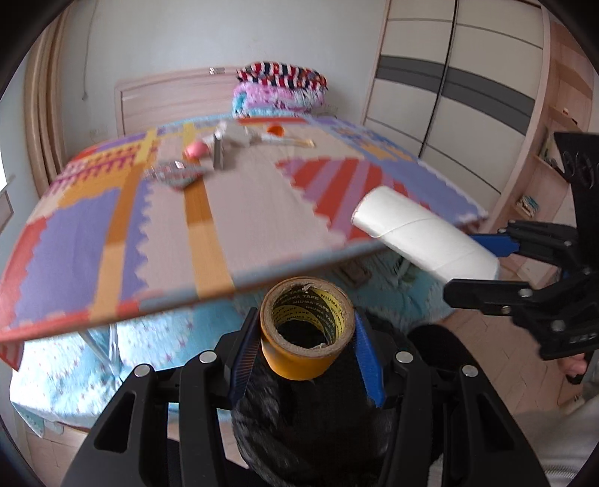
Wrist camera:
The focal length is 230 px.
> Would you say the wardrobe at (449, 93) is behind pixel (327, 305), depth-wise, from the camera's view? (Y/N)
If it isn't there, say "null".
Y
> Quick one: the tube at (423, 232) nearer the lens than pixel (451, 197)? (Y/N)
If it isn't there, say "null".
Y
